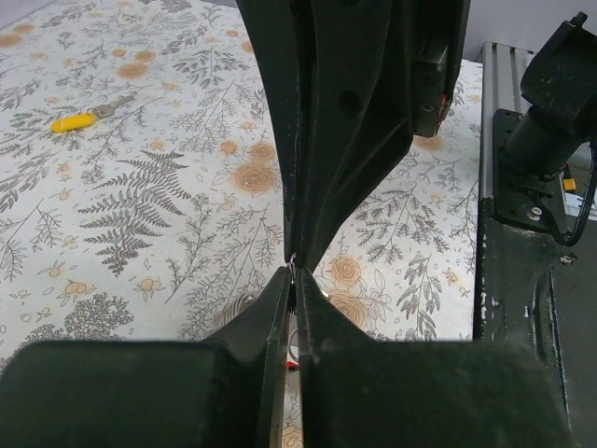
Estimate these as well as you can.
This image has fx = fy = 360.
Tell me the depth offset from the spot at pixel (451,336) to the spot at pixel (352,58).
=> -190 millimetres
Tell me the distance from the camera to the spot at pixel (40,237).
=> 321 millimetres
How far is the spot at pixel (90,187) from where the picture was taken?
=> 361 millimetres
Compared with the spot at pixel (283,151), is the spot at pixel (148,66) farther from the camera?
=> Yes
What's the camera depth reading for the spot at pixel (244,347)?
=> 72 millimetres
